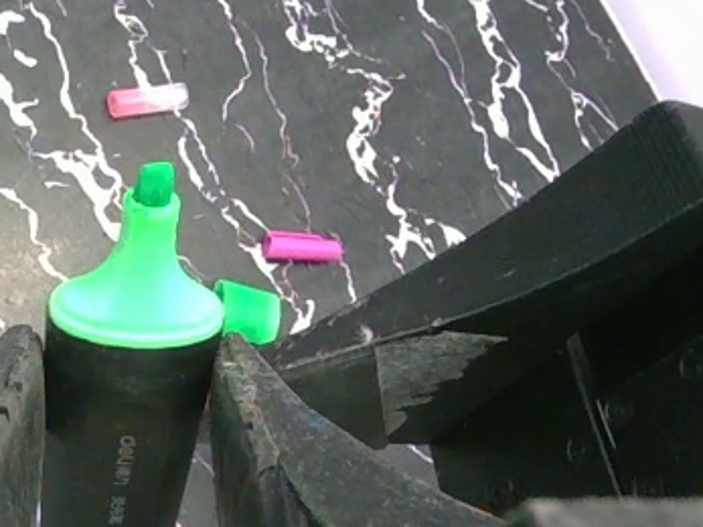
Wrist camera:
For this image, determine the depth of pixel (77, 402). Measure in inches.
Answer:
5.2 inches
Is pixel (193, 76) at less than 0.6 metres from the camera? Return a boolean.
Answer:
True
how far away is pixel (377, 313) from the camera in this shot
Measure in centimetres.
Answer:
17.5 centimetres
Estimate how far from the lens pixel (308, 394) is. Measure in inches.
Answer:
7.0 inches
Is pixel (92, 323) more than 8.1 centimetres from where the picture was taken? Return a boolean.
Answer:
True
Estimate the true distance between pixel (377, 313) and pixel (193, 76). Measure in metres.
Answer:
0.300 metres
